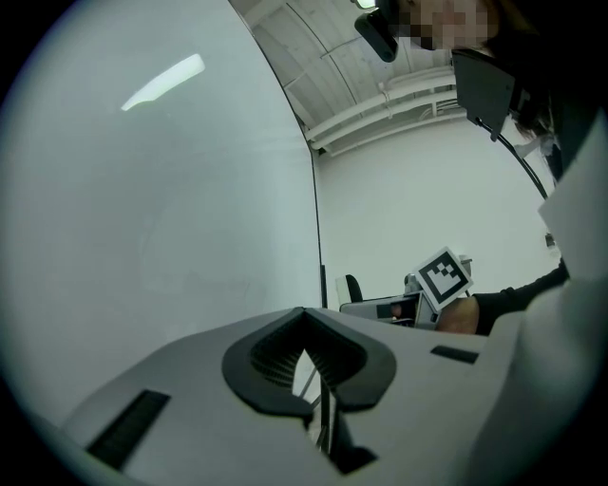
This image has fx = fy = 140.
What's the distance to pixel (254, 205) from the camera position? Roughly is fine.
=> 20 cm.
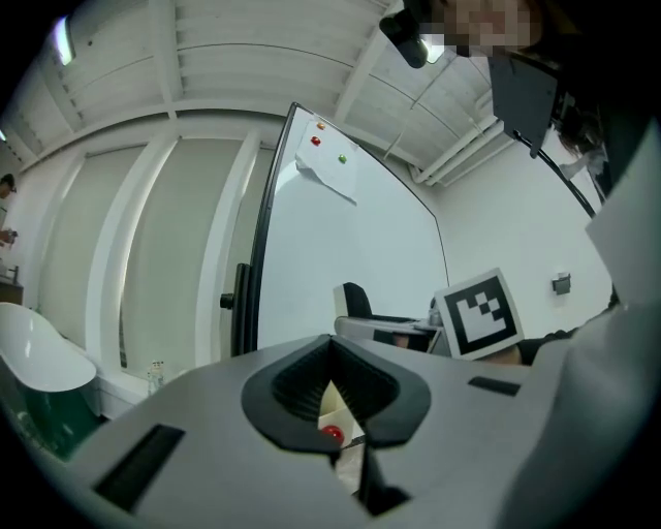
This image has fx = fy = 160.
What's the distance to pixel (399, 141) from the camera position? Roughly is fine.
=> 140 cm.
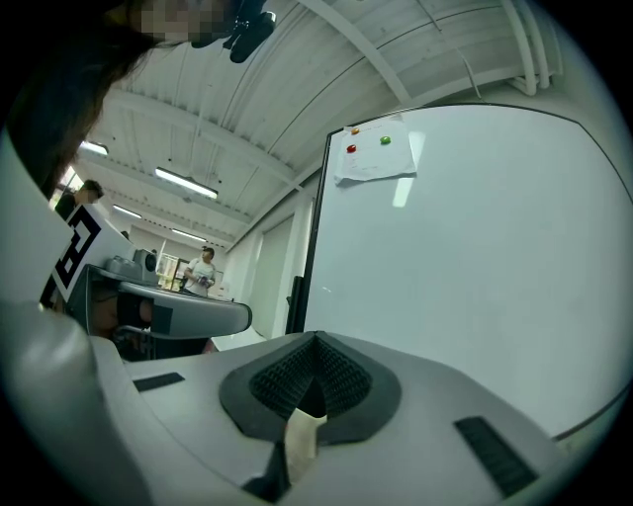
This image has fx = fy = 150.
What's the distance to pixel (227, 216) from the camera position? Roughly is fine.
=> 317 cm.
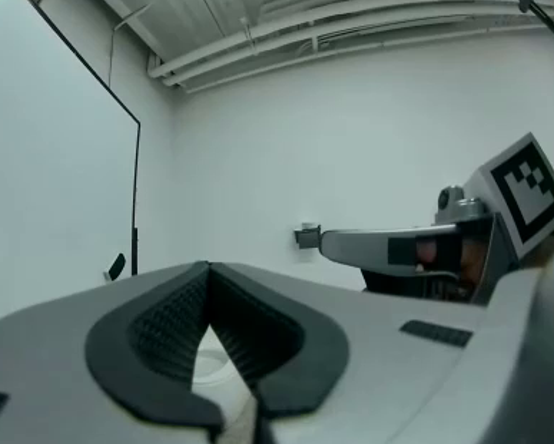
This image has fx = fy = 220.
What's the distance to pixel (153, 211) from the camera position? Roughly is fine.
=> 152 cm.
